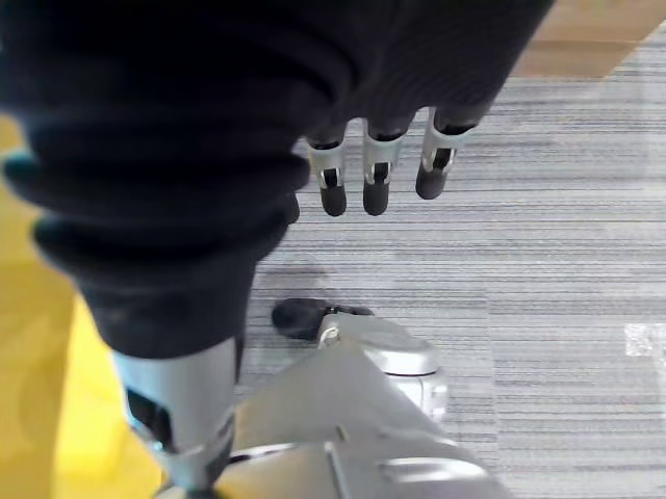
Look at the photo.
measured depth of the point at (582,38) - 55 cm
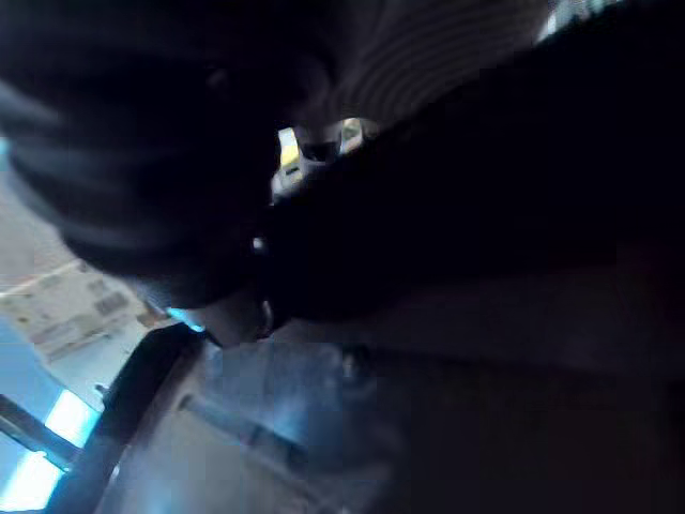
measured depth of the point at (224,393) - 14 cm
